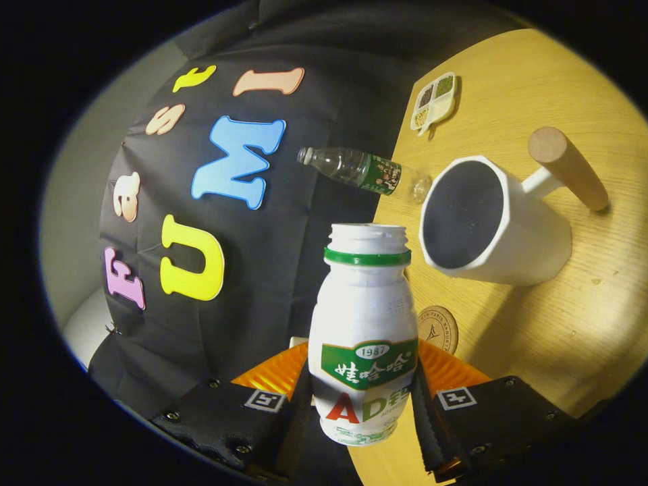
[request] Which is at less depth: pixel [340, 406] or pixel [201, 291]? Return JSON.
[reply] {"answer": "pixel [340, 406]"}
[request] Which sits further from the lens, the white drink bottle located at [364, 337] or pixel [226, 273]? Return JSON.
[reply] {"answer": "pixel [226, 273]"}
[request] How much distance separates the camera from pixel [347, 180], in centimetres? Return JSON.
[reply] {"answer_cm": 32}
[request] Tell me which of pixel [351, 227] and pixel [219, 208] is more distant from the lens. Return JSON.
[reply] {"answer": "pixel [219, 208]"}
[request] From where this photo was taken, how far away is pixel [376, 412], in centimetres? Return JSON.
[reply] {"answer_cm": 8}
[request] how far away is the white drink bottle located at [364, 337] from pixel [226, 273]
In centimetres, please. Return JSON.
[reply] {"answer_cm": 71}
